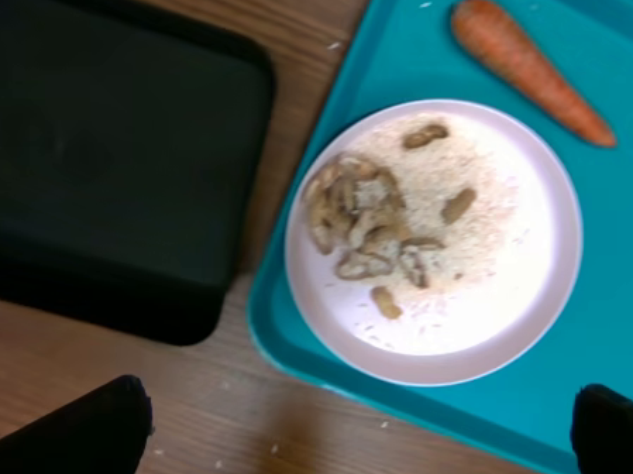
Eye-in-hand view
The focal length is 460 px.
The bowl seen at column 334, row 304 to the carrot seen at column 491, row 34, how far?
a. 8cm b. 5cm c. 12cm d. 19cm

d. 19cm

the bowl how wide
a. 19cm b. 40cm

a. 19cm

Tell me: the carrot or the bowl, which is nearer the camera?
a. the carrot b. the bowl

a. the carrot

